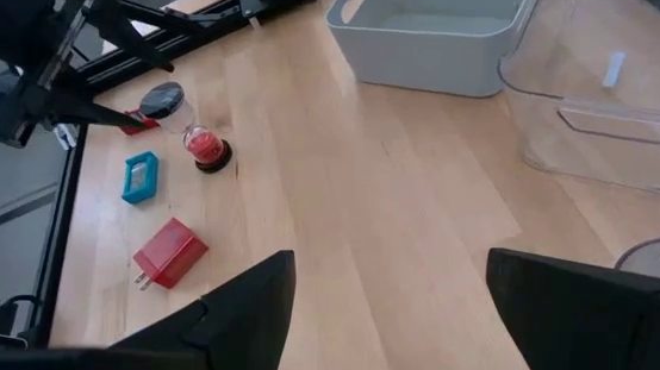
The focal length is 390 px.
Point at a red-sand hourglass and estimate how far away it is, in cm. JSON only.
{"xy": [166, 107], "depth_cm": 37.5}
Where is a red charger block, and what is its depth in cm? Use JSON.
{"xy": [174, 250], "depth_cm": 37.7}
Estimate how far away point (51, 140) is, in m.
0.587
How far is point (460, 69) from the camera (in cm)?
37.4
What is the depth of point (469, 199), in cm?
34.5
